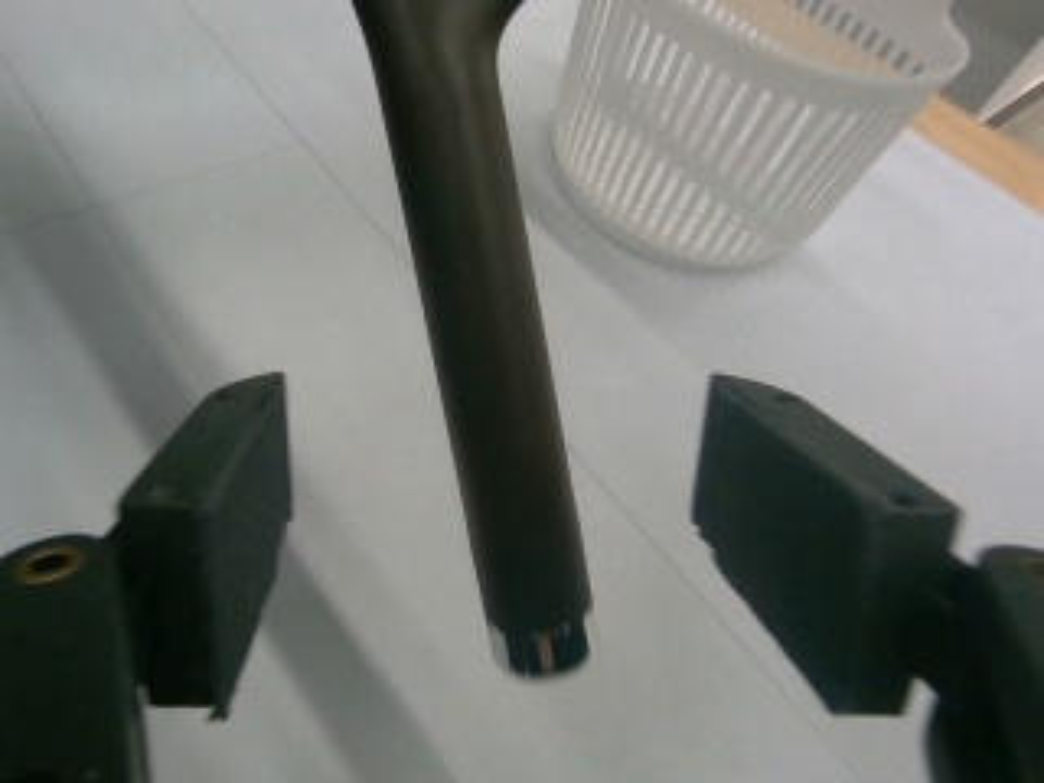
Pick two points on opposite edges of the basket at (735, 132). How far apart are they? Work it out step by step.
Real span: about 13.0 cm
Edge pixels: (552, 135), (895, 135)
Span in pixels = 895 - 552 = 343 px
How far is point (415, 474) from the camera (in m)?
0.228
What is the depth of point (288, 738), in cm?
18.0
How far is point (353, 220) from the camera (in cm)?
29.0
